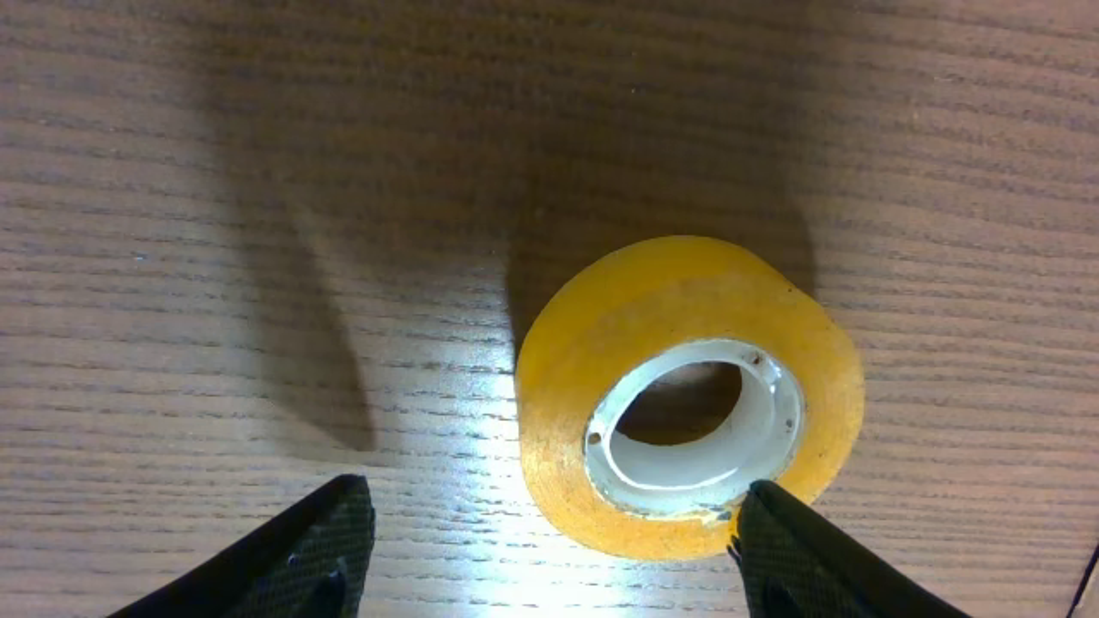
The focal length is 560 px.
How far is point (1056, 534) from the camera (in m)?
0.134
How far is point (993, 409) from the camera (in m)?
0.116
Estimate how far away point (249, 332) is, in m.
0.094
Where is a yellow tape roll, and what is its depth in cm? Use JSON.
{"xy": [567, 371], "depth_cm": 8.3}
